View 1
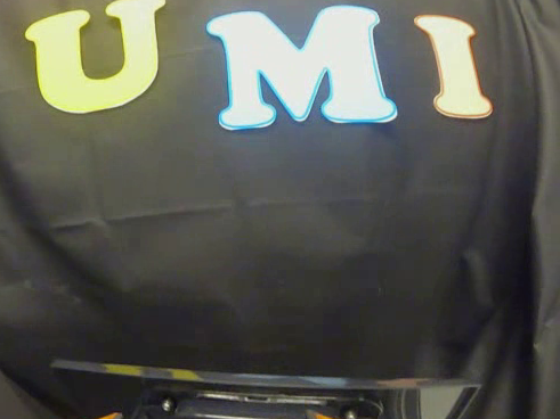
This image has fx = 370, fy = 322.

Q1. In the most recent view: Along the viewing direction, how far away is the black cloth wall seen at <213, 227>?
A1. 78.8 cm.

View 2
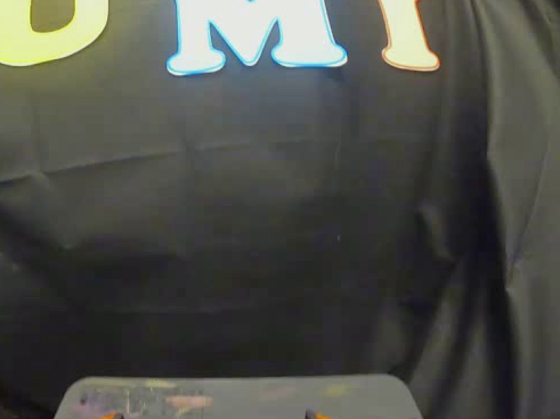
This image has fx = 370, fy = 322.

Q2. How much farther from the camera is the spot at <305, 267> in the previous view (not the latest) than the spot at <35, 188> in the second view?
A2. 16.5 cm.

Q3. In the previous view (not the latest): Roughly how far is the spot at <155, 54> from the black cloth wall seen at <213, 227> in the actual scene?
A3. 45.4 cm.

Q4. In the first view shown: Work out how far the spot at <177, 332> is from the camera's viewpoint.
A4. 84.6 cm.

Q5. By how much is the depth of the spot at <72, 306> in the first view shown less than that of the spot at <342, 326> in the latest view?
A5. 13.6 cm.

